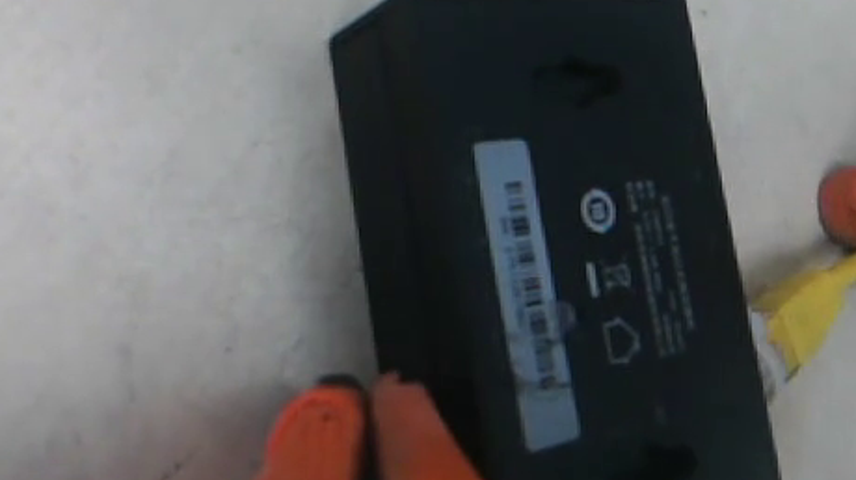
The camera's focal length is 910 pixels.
(1) distance from fingertips to the black network box at x=421, y=240?
Solution: Close to 1.1 inches.
